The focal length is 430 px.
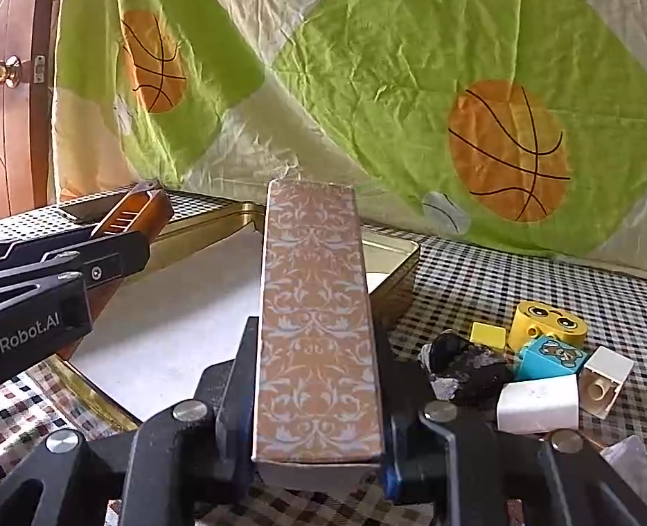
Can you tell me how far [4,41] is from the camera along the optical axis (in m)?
0.598

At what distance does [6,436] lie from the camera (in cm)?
16.3

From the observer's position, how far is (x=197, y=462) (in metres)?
0.069

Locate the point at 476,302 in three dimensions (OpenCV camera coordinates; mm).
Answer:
(143, 39, 380)

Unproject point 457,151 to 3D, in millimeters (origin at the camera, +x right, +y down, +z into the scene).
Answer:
(154, -125, 459)

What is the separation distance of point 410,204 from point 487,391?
1.093ft

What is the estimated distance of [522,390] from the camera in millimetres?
222

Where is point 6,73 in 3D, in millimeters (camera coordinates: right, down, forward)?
(-614, -348, 591)

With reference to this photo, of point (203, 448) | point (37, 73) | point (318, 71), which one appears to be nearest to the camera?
point (203, 448)

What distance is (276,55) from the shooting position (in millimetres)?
499

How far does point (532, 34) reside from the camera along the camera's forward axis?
1.257 ft

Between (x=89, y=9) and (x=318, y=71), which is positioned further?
(x=89, y=9)

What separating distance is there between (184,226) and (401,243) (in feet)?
0.647

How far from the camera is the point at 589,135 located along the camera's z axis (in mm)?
400

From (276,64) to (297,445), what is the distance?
0.523 meters

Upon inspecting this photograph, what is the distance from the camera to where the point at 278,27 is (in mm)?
477

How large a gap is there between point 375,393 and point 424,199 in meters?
0.457

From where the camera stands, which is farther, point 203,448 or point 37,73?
point 37,73

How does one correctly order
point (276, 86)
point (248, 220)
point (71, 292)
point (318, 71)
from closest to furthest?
point (71, 292) < point (248, 220) < point (318, 71) < point (276, 86)

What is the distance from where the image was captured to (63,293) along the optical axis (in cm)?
10.3

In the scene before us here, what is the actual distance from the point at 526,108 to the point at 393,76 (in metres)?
0.160

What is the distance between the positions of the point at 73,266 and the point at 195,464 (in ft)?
0.298

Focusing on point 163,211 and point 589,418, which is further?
point 589,418
